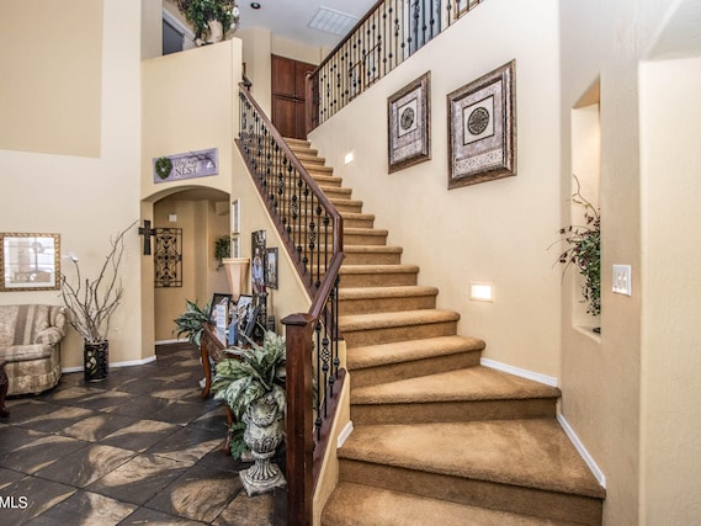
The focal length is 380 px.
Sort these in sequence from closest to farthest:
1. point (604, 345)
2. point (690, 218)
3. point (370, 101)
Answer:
point (690, 218) < point (604, 345) < point (370, 101)

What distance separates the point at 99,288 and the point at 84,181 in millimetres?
1392

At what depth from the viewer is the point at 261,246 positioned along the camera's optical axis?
354cm

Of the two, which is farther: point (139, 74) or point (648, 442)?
point (139, 74)

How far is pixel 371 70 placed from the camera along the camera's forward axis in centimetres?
514

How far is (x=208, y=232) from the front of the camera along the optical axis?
6.74 m

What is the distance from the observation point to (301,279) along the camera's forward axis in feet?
9.23

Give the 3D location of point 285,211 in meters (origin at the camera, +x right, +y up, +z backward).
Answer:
(-0.67, 0.52, -3.84)

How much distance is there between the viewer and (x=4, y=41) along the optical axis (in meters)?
4.32

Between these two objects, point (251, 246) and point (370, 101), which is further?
point (370, 101)

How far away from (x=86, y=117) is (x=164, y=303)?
311 cm

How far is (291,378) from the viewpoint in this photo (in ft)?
5.78

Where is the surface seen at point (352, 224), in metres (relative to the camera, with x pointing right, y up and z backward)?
(0.02, 0.43, -4.31)

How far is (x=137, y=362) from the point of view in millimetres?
5070

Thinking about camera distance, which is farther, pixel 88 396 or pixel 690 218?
pixel 88 396

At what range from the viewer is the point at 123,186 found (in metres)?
4.95

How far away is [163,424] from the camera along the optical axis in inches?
124

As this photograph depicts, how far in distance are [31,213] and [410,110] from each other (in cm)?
465

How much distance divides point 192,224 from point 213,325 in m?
3.69

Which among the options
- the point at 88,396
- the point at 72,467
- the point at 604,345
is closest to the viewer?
the point at 604,345

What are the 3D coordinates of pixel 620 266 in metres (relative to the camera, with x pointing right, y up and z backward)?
(1.18, -0.02, -1.73)

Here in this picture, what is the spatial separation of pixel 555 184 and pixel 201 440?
3161mm

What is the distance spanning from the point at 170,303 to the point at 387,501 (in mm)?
5691
